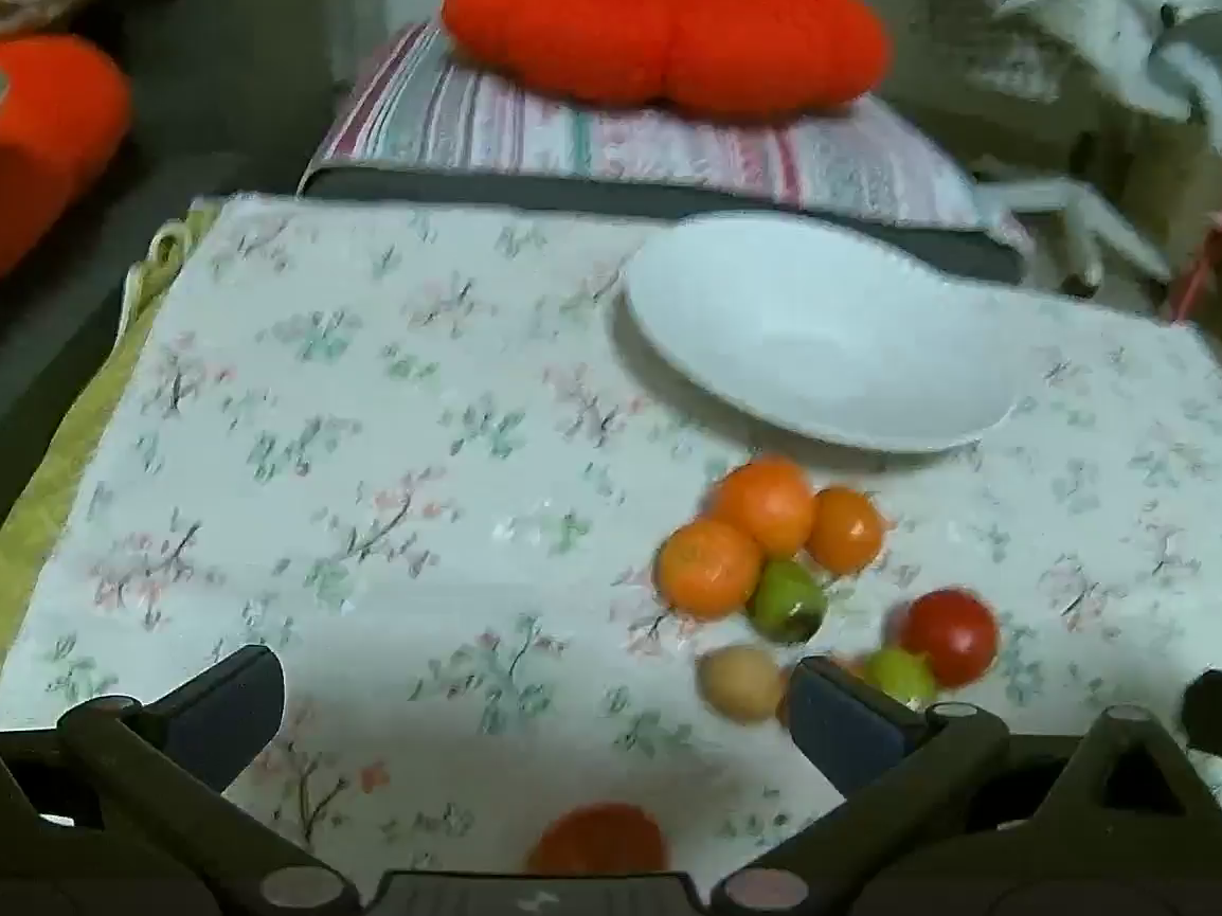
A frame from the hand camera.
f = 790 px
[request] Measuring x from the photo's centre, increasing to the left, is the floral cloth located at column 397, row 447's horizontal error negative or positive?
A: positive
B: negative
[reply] A
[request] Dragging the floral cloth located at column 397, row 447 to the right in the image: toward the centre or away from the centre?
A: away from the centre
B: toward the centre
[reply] B
